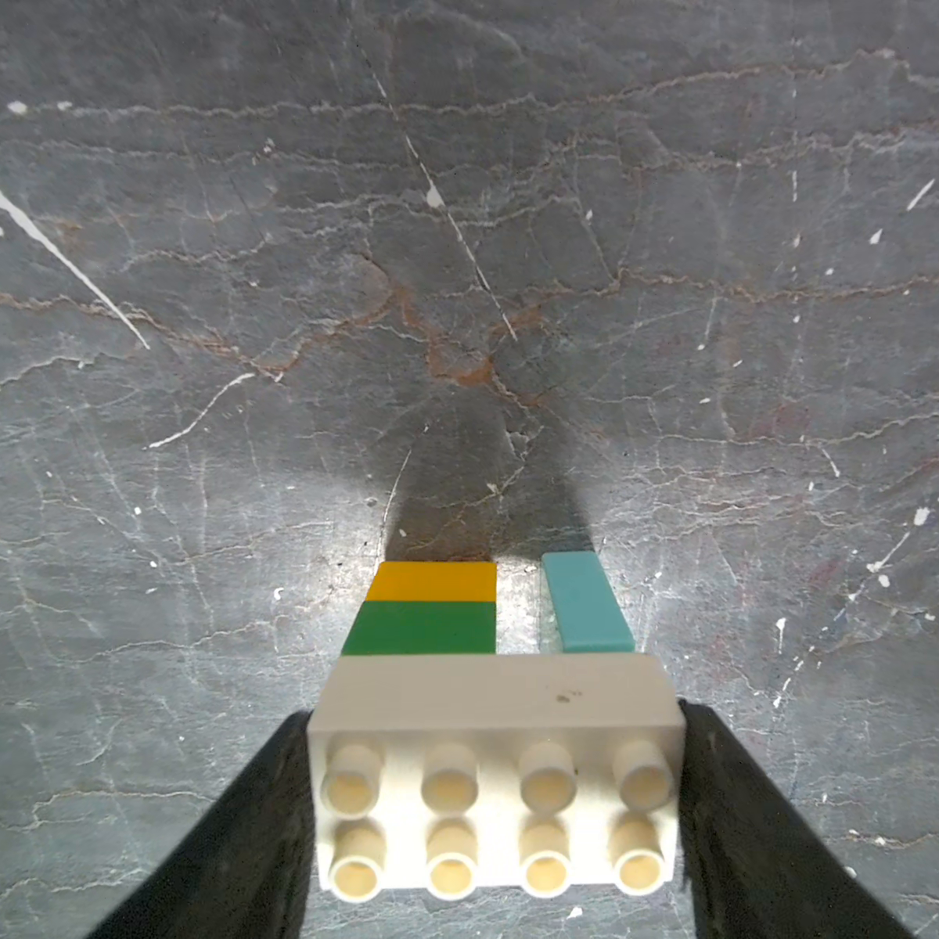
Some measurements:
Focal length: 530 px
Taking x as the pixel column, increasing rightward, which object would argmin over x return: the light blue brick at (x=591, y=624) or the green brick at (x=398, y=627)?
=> the green brick
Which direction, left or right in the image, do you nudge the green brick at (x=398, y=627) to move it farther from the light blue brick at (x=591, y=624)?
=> left
